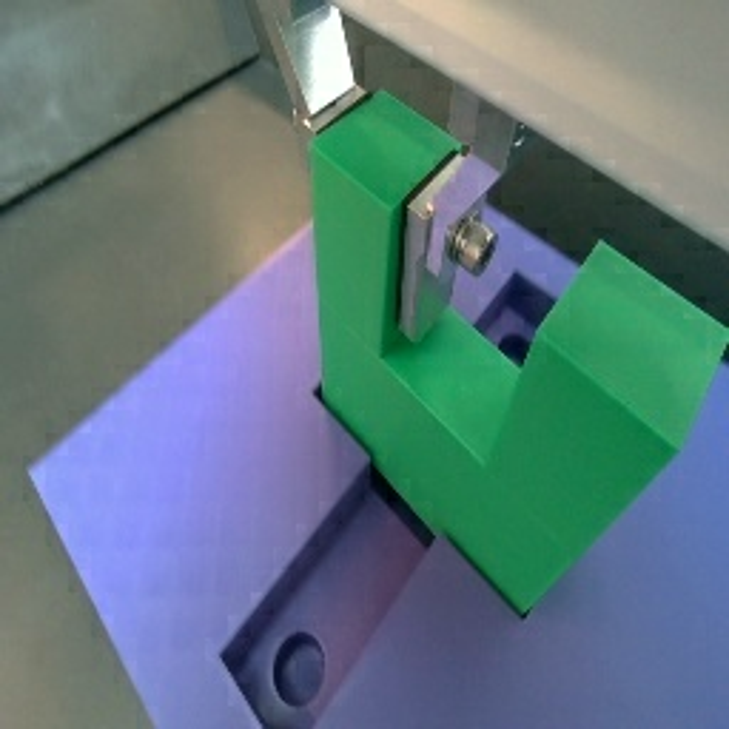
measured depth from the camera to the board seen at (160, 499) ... 170mm
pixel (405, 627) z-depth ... 148mm
